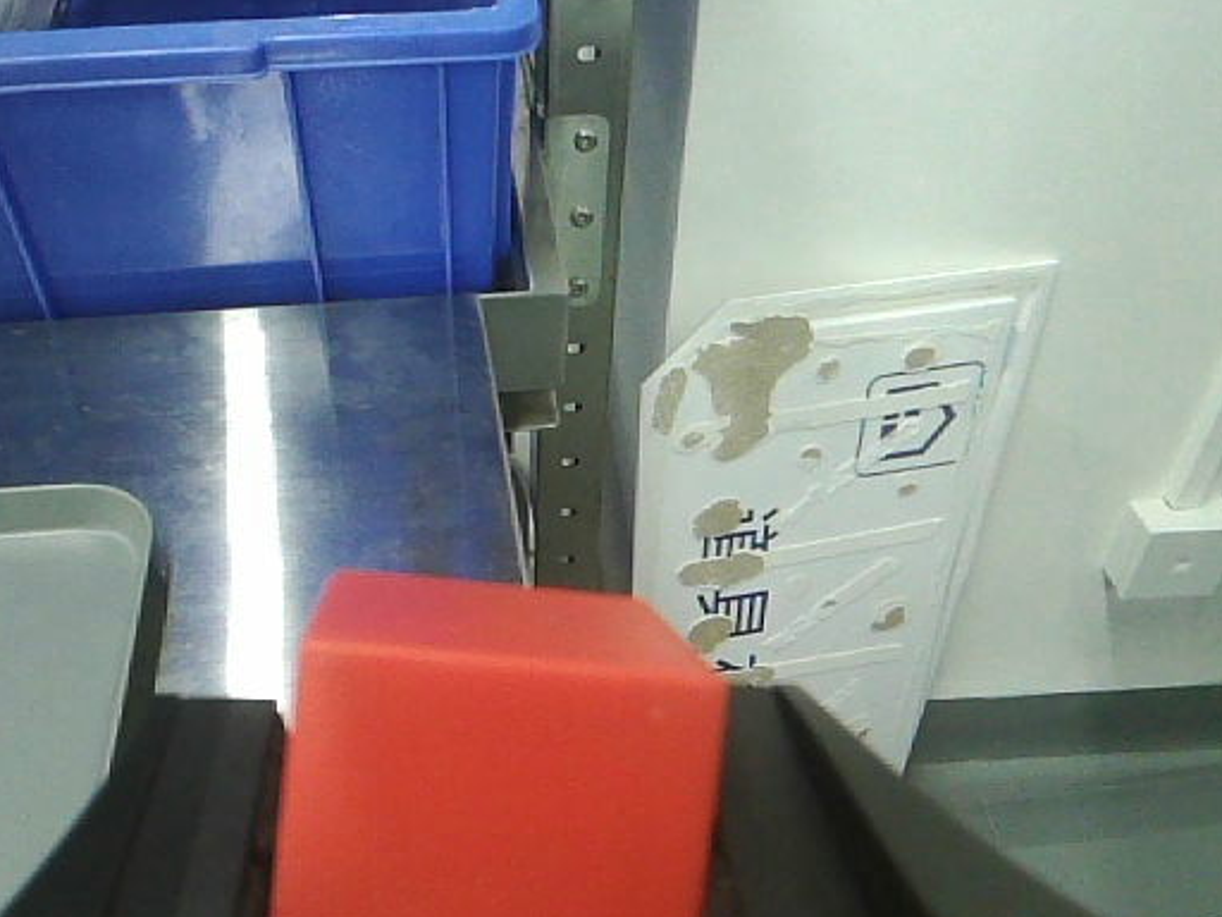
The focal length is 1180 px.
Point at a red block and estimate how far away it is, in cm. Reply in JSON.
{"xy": [507, 751], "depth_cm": 8.6}
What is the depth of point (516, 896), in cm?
8.7
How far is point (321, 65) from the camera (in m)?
0.491
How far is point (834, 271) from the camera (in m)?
0.860
